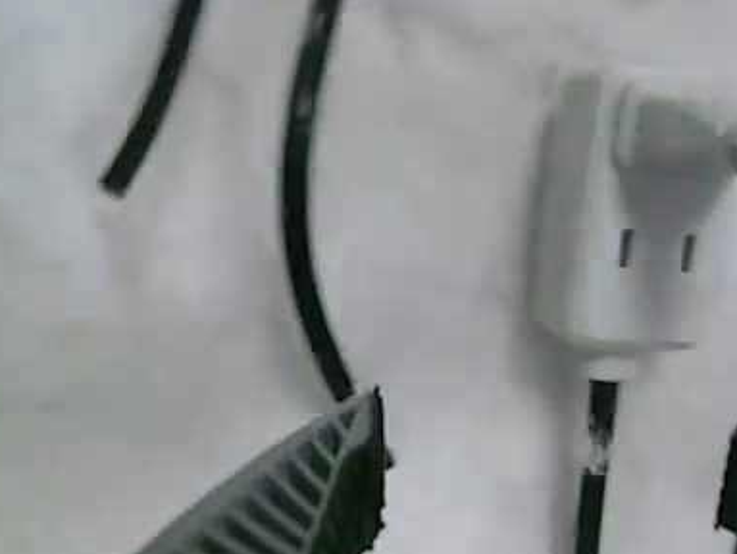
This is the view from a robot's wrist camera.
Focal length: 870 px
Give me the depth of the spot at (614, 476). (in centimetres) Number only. 17.1
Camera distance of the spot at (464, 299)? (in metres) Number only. 0.166
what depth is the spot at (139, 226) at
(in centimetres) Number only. 17.2
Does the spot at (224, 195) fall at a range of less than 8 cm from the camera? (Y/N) N
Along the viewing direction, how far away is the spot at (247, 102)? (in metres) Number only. 0.164
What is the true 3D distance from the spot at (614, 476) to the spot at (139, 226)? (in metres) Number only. 0.104
